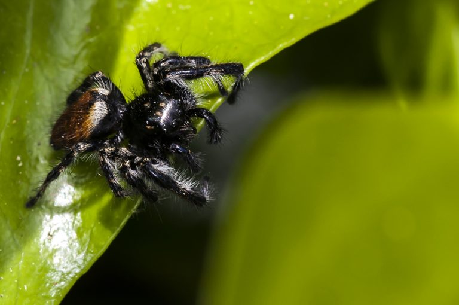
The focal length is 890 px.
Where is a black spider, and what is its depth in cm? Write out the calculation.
Pixel: (142, 125)
Opposite edges: (25, 204), (242, 75)
Span in the image = sqrt((242 - 25)**2 + (204 - 75)**2) = 252 px
Actual span ~ 1.3 cm
Distance = focal length * actual span / span in the image = 890 * 1.3 / 252 = 4.6 cm
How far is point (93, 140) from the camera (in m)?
0.047
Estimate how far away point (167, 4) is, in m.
0.041
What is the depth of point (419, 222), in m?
0.037
